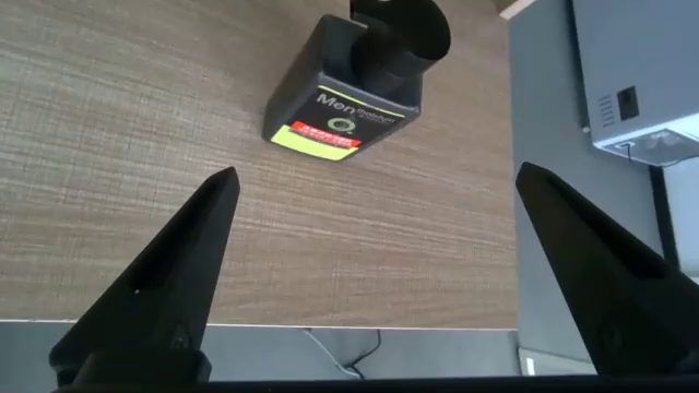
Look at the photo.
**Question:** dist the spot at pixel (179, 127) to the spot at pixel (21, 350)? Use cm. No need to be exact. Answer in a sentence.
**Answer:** The distance from the spot at pixel (179, 127) to the spot at pixel (21, 350) is 81cm.

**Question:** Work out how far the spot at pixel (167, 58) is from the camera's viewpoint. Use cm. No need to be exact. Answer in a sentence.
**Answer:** From the lens, the spot at pixel (167, 58) is about 22cm away.

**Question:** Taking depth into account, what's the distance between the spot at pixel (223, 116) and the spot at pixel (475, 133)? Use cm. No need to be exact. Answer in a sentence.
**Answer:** As the crow flies, the spot at pixel (223, 116) to the spot at pixel (475, 133) is 23cm.

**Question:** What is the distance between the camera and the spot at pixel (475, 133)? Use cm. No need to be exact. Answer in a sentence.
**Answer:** The camera is separated from the spot at pixel (475, 133) by 34cm.

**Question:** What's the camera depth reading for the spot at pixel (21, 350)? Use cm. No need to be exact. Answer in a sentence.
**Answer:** The camera sees the spot at pixel (21, 350) at a depth of 70cm.

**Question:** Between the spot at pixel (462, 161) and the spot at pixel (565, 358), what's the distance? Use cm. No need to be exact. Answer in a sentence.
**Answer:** As the crow flies, the spot at pixel (462, 161) to the spot at pixel (565, 358) is 157cm.

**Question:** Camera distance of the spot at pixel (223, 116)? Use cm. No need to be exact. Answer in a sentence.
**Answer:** The spot at pixel (223, 116) lies at roughly 23cm from the camera.

